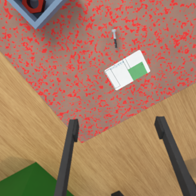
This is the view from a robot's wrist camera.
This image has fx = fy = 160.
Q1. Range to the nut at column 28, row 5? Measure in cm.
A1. Roughly 28.4 cm from the viewpoint.

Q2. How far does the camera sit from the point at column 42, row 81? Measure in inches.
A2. Roughly 14.2 in from the viewpoint.

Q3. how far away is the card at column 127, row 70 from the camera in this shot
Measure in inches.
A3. Around 13.8 in.

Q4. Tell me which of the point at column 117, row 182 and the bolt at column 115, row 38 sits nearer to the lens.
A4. The bolt at column 115, row 38 is closer.

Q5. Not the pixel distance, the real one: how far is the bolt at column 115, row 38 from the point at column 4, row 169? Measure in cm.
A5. My estimate is 162.1 cm.

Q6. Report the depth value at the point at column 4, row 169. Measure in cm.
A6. Somewhere near 148.3 cm.

